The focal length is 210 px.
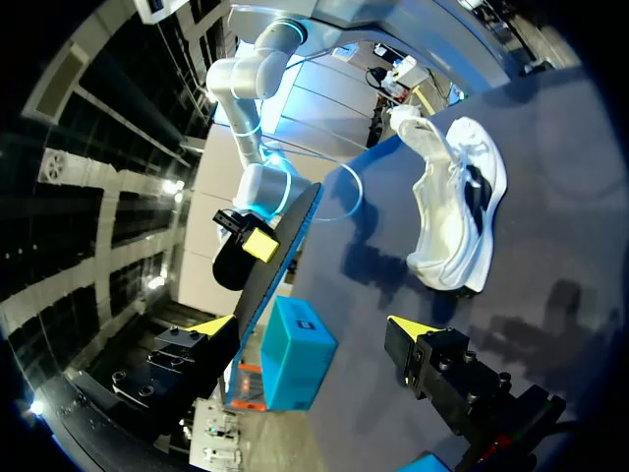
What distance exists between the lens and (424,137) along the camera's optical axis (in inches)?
8.68

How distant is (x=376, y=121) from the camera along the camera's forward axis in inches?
89.07

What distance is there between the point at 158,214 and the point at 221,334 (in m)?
6.851

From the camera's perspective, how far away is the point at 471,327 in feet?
0.691

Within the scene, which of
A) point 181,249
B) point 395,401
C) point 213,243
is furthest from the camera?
point 181,249

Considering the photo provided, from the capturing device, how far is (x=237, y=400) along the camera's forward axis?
7.280 feet

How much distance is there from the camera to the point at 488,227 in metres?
0.213

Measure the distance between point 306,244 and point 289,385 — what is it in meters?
0.769

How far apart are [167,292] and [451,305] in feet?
25.989

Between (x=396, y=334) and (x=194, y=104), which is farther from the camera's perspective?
(x=194, y=104)

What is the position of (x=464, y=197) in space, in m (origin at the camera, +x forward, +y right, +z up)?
(0.199, 0.184, 0.053)

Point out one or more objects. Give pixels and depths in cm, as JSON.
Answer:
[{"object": "insole", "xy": [281, 261], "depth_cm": 15.9}]

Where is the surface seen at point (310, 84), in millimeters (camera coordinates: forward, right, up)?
(2002, -34, 1907)

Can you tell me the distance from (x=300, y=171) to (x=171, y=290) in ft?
21.704

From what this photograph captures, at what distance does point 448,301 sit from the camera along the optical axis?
0.267 meters

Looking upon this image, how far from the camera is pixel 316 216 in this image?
110.6 centimetres

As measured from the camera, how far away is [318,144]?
217.4 centimetres
